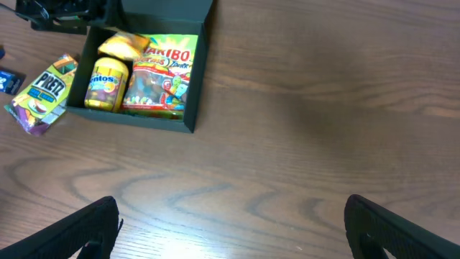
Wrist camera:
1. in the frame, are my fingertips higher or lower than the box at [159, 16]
Lower
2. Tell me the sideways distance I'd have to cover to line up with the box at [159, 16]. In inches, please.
Left 4.8 in
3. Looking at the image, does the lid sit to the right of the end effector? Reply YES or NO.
NO
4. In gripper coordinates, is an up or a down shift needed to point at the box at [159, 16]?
Up
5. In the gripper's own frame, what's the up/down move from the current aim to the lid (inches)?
Up 3.5 in
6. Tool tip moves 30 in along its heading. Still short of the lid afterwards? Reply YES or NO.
NO
